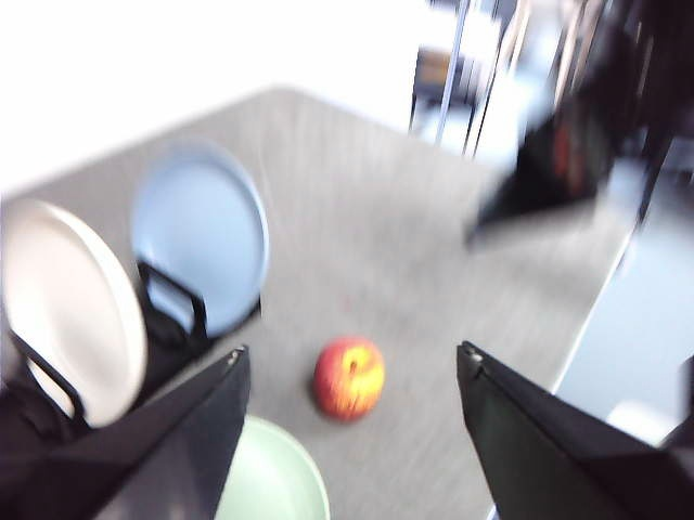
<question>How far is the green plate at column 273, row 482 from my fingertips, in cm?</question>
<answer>roughly 37.0 cm</answer>
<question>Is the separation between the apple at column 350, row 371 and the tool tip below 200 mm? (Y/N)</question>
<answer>N</answer>
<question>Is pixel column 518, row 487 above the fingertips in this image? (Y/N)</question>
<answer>N</answer>
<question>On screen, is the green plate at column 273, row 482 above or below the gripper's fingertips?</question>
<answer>below</answer>
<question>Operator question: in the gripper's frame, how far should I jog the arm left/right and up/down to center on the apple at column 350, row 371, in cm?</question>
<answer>0.4 cm to the left, then 20.3 cm down</answer>
